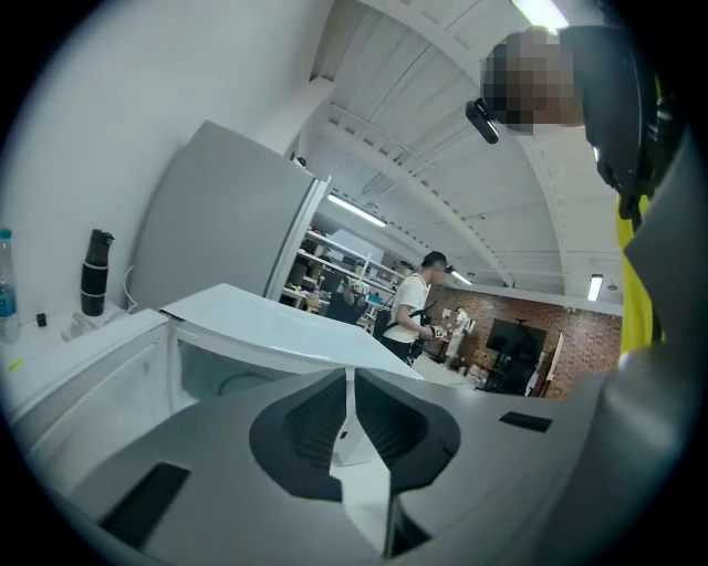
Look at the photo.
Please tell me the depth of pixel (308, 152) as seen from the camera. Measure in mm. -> About 1746 millimeters from the camera.
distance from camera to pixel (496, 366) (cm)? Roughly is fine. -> Estimated at 295 centimeters.
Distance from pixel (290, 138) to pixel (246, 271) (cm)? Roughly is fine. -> That's roughly 116 centimeters.
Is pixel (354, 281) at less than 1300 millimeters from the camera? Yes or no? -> No
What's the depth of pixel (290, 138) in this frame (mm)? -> Looks like 994 millimeters.
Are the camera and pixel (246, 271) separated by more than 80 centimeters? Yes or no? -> No
